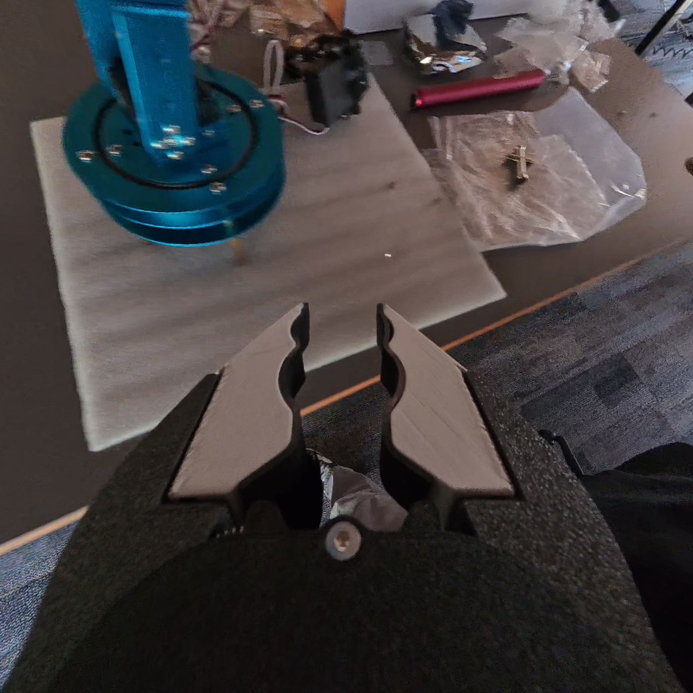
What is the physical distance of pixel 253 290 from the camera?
9.19 inches

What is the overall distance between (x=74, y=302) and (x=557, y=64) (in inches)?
21.68

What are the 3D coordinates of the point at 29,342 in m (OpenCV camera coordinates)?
(-0.208, -0.003, 0.208)

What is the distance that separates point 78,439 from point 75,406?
0.068 ft

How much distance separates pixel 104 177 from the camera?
165 mm

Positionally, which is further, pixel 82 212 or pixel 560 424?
pixel 560 424

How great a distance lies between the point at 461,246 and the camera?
27.0 cm

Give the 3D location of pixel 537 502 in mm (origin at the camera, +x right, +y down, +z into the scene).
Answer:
(37, 30, 62)

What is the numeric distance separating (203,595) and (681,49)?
4.531 meters

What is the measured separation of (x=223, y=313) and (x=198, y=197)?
3.20 inches

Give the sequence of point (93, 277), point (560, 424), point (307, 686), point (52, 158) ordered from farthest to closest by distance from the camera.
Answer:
1. point (560, 424)
2. point (52, 158)
3. point (93, 277)
4. point (307, 686)

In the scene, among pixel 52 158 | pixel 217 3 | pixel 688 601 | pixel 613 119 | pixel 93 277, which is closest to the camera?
pixel 688 601

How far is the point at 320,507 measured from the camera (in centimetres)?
25.7

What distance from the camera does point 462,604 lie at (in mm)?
46

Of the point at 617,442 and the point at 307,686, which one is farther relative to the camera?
the point at 617,442

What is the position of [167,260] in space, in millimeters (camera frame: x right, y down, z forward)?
(-133, -65, 233)

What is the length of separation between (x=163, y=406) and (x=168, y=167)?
14.2cm

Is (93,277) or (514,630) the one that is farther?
(93,277)

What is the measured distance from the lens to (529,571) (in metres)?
0.049

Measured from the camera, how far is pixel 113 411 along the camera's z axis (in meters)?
0.198

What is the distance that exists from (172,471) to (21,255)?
0.268m

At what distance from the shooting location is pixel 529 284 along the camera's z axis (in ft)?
0.885

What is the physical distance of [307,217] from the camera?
25.9cm
